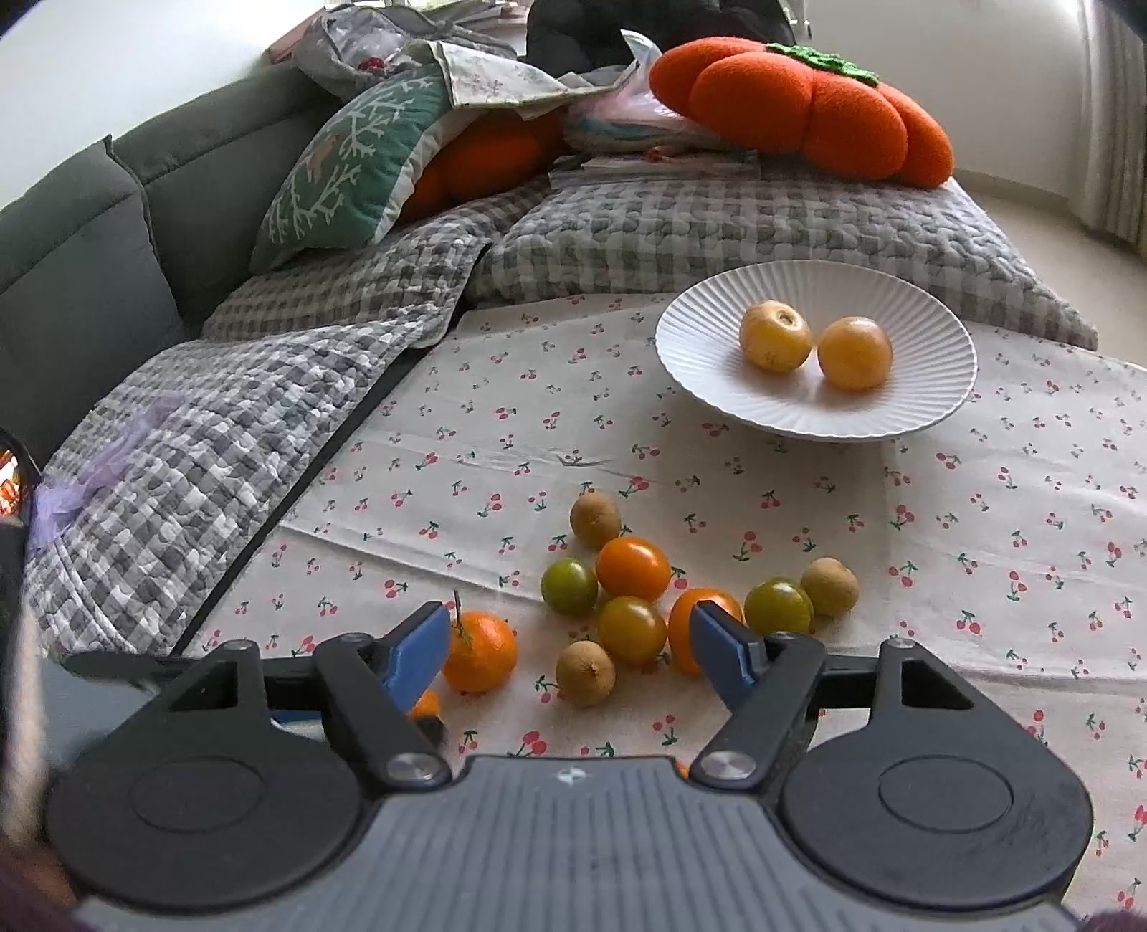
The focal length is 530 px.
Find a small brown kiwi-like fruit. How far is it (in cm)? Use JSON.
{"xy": [587, 674], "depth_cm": 21.3}
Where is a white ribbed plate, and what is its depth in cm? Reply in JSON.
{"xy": [933, 354], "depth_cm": 27.7}
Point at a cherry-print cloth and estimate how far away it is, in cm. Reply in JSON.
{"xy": [989, 535], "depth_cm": 22.3}
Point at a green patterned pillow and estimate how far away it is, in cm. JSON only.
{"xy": [344, 192], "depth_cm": 50.9}
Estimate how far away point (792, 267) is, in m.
0.37
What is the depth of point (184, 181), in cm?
62.0
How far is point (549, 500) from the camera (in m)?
0.32
